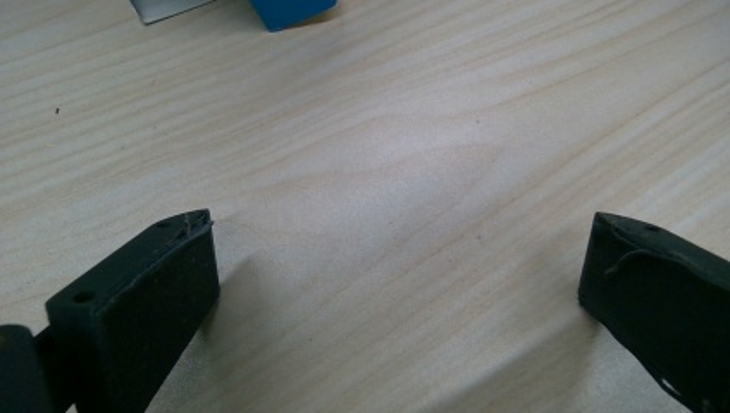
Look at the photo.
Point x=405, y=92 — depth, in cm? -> 12.6 centimetres
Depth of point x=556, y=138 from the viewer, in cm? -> 11.7 centimetres
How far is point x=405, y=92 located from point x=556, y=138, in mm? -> 51 millimetres
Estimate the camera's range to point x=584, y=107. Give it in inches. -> 4.8 inches
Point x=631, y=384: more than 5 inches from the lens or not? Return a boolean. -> false
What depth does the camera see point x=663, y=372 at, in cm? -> 6.7 centimetres
